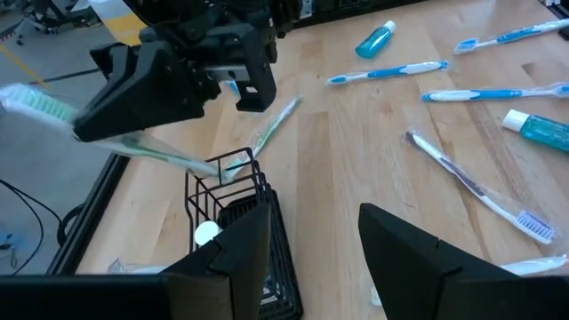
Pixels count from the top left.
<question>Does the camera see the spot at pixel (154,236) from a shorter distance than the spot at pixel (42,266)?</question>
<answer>yes</answer>
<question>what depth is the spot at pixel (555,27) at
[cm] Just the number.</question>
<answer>43.3</answer>
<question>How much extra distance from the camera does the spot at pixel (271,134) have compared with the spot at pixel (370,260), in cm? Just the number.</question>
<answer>35.6</answer>
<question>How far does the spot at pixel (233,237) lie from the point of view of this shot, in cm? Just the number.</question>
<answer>7.6</answer>
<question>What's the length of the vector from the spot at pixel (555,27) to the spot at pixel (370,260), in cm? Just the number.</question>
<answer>56.2</answer>
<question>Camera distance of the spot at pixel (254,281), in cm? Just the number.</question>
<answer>7.9</answer>
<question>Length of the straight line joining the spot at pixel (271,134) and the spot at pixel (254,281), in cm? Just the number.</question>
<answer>38.0</answer>
